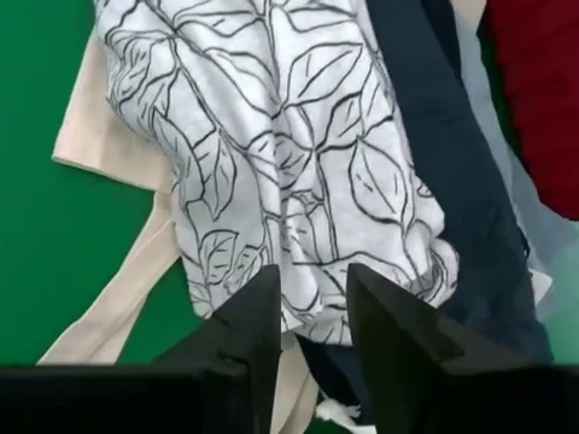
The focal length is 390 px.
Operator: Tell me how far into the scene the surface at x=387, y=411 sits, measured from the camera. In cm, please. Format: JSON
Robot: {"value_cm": 7.9}
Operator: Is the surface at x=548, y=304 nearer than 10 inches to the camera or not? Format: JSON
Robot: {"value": false}
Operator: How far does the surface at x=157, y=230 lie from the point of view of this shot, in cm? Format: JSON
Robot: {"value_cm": 25.8}
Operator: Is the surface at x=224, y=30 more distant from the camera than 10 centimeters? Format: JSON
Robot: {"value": true}
